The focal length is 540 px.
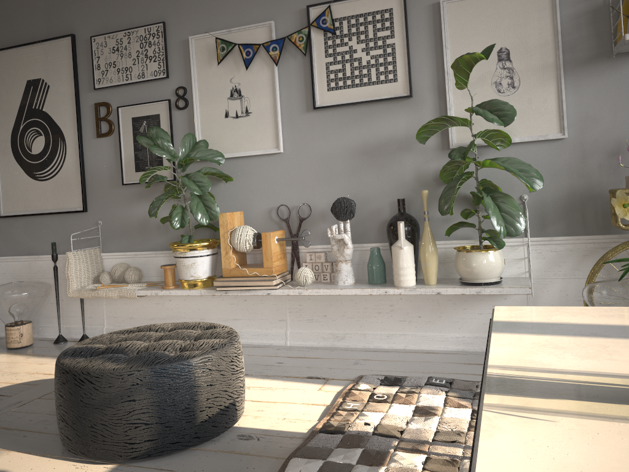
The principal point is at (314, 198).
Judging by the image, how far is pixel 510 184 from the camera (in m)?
2.85

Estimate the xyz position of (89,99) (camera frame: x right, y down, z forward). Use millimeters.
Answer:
(-1557, -684, 3758)

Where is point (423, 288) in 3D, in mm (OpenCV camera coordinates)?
(545, 448, 2715)

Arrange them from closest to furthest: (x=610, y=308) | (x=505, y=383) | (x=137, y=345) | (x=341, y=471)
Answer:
1. (x=505, y=383)
2. (x=610, y=308)
3. (x=341, y=471)
4. (x=137, y=345)

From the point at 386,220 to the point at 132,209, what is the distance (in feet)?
5.69

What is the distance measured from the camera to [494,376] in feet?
3.47

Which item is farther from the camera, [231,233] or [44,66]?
[44,66]

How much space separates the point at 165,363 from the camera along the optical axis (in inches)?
75.2

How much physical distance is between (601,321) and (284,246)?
2.02 meters

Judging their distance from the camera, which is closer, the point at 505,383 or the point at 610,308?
the point at 505,383

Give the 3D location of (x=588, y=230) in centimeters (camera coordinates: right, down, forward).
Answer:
(138, 16, 273)

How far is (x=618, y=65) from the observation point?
267cm

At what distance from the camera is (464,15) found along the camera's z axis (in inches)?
114

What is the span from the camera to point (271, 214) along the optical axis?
3316mm

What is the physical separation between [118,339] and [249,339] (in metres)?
1.18

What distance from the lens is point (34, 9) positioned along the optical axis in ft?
12.8

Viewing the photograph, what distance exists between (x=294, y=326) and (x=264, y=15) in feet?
6.21

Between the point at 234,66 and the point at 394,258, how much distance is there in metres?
1.55

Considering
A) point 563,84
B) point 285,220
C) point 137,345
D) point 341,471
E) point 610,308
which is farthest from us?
point 285,220

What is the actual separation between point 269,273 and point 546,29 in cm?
194

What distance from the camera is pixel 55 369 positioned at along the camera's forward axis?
80.2 inches

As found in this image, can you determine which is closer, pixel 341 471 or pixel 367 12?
pixel 341 471

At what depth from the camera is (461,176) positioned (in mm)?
2719
